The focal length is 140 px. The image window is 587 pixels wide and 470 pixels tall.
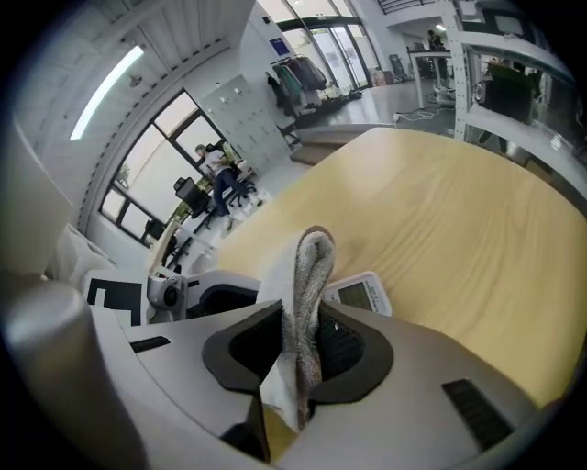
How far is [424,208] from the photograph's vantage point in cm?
14.1

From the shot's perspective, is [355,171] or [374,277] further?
[355,171]

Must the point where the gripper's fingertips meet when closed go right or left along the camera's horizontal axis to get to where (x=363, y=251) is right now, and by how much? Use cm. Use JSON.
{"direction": "right", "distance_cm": 8.1}

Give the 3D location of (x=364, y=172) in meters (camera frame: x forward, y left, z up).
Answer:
(0.238, -0.122, 0.118)

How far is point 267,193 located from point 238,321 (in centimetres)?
223.0

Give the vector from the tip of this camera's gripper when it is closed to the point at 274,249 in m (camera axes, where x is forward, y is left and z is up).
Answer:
(0.123, 0.036, 0.028)

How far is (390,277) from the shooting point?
0.123 metres

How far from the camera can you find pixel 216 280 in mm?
135

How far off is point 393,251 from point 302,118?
11.357 feet

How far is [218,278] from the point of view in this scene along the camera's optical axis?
0.138 meters

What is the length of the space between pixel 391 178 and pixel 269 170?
2986mm

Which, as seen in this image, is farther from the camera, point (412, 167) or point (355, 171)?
point (355, 171)

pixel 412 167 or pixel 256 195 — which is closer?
pixel 412 167

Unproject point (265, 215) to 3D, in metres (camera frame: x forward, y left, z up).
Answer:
(0.309, 0.079, 0.043)

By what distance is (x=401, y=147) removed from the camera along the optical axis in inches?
9.09

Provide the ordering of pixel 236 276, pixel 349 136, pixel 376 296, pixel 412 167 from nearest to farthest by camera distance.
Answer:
pixel 376 296, pixel 236 276, pixel 412 167, pixel 349 136

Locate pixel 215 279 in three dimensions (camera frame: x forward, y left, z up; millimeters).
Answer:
(136, 94, -50)

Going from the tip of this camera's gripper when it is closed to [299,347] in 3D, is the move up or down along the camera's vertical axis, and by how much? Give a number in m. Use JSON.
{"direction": "down", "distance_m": 0.025}

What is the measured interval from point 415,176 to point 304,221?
7.82 inches

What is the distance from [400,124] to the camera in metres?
1.035

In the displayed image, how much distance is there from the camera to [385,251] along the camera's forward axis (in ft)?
0.462

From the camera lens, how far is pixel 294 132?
2827mm

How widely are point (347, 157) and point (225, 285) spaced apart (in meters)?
0.350

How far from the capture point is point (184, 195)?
211.8 centimetres

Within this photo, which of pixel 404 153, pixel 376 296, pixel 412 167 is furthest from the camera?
pixel 404 153

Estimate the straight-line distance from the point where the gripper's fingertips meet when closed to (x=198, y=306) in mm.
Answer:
94

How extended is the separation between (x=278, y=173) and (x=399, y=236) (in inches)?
100.48
